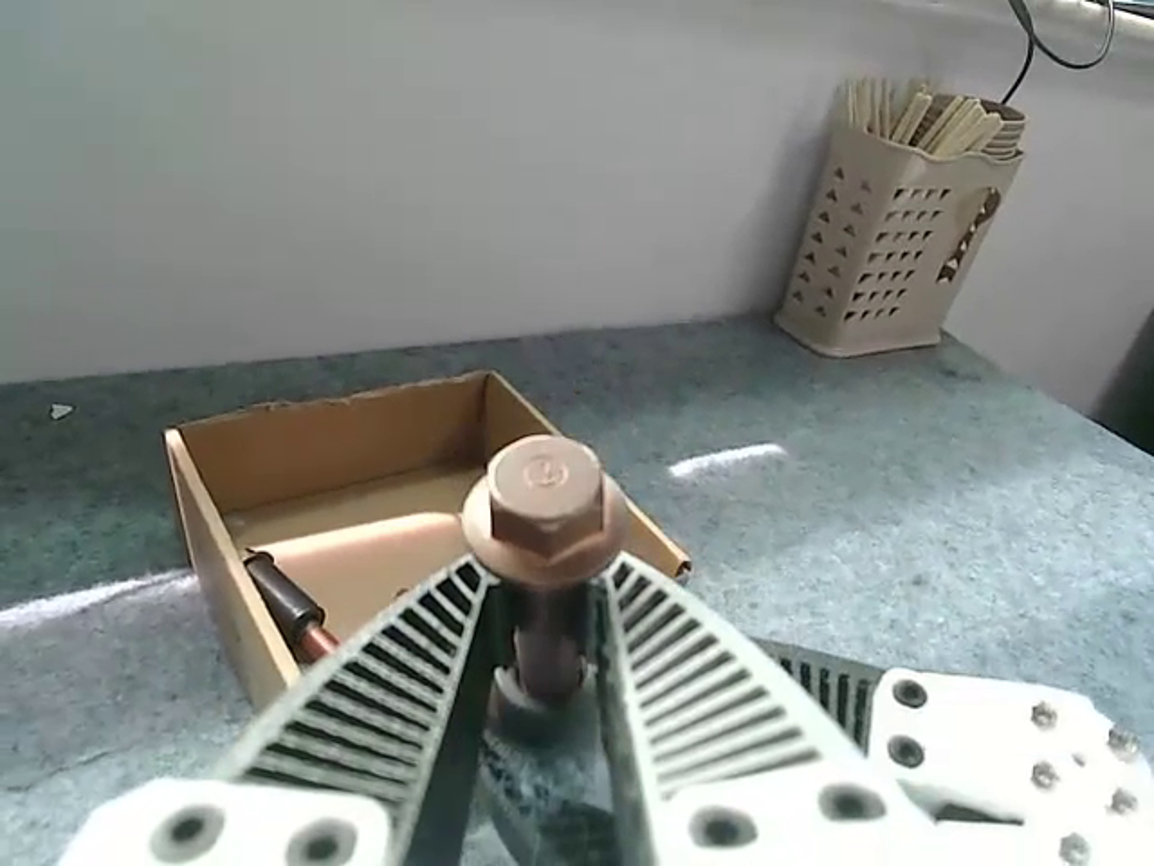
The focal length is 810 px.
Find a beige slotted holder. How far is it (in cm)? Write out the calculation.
Location: (891, 219)
Endpoints: (862, 354), (924, 154)
Apparent span = sqrt((924 - 862)^2 + (354 - 154)^2) = 209 px
Actual span ≈ 15.5 cm
Depth = focal length * actual span / apparent span = 810 * 15.5 / 209 = 60.1 cm
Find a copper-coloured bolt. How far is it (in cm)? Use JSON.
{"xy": [540, 515], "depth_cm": 10.2}
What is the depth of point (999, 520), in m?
0.475
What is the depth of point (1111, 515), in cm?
50.6
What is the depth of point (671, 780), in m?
0.082
